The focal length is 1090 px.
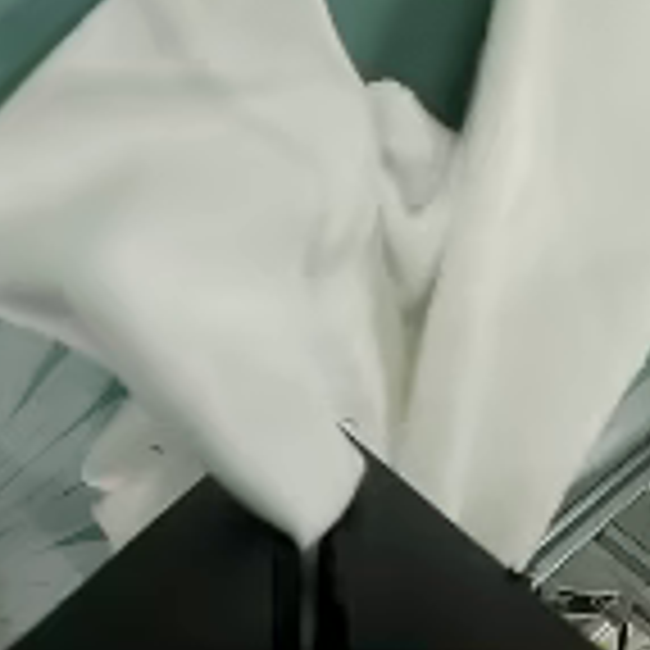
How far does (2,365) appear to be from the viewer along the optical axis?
0.182m

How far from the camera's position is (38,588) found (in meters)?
0.221

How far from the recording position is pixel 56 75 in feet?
0.494

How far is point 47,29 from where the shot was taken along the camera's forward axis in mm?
150

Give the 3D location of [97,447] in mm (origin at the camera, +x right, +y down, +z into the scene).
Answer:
(-43, 24, 210)

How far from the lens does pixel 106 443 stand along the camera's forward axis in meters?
0.208

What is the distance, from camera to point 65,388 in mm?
196

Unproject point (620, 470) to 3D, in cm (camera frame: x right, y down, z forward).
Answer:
(12.1, 6.0, 44.9)

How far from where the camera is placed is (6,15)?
145 mm

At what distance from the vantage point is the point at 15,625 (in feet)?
0.728

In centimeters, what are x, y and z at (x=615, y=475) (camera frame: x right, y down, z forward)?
(11.9, 6.1, 44.8)

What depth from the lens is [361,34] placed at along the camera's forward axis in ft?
0.639
